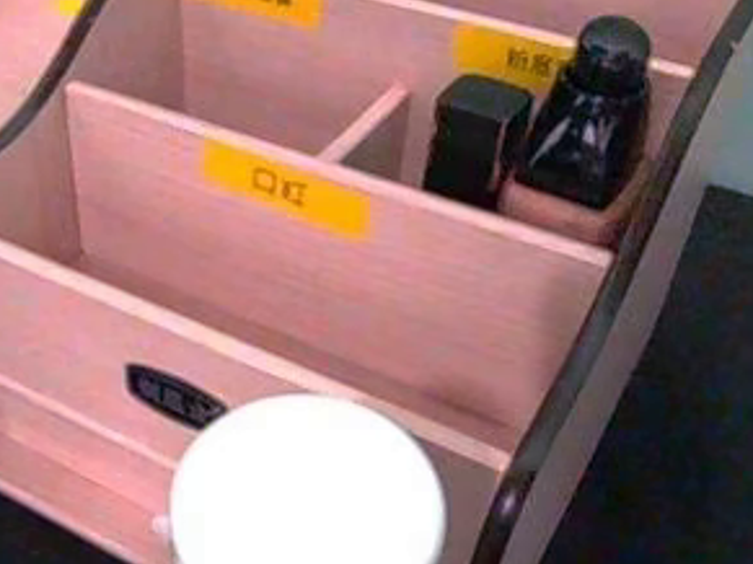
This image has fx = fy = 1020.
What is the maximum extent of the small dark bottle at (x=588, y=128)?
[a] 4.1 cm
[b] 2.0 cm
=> [a]
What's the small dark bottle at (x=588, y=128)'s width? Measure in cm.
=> 2.2 cm
